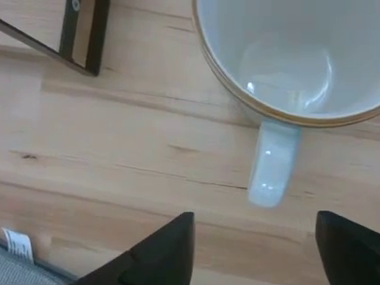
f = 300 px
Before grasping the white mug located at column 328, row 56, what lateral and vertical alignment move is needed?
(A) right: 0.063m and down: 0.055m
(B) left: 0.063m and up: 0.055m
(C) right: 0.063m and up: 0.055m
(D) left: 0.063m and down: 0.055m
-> C
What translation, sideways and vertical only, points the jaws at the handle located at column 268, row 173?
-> Right: 0.007m and up: 0.009m
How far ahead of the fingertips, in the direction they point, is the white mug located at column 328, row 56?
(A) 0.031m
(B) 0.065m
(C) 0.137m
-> C
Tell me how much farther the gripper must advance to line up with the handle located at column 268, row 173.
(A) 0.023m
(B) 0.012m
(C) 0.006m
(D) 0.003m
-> A
